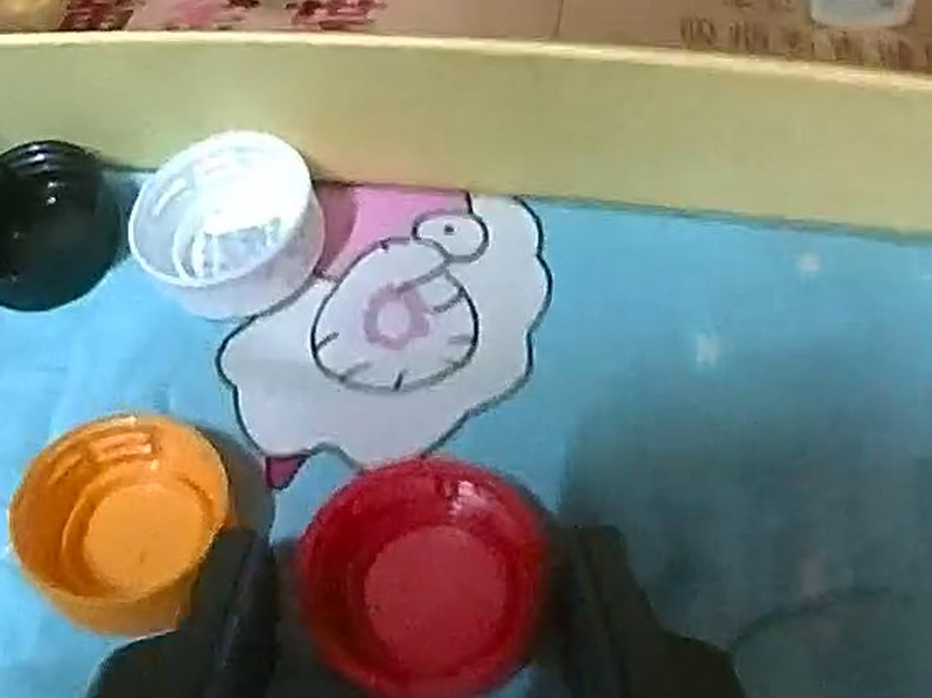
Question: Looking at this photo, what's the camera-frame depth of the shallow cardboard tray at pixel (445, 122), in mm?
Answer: ~155 mm

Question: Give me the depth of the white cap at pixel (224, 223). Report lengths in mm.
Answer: ~159 mm

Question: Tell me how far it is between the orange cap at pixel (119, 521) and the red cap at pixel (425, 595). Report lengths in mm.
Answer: ~45 mm

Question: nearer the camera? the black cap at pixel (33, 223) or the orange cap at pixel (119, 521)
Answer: the orange cap

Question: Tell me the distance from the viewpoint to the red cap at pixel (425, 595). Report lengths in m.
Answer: ~0.123 m

